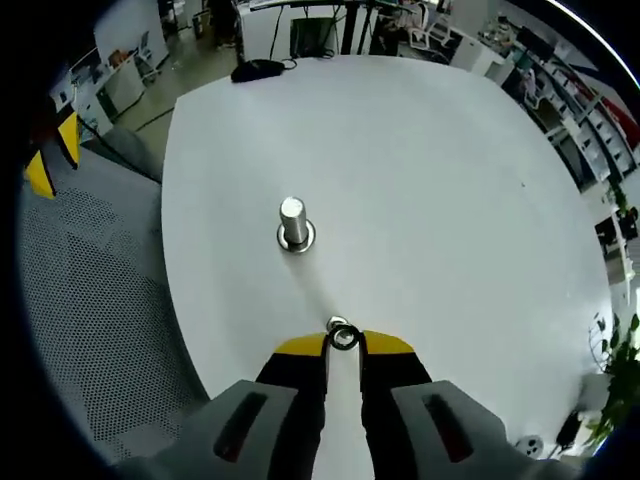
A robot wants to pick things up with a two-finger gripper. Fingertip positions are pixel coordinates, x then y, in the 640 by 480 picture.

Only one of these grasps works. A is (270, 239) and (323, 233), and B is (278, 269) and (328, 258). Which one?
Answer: A

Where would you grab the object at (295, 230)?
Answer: [[271, 232], [319, 222]]

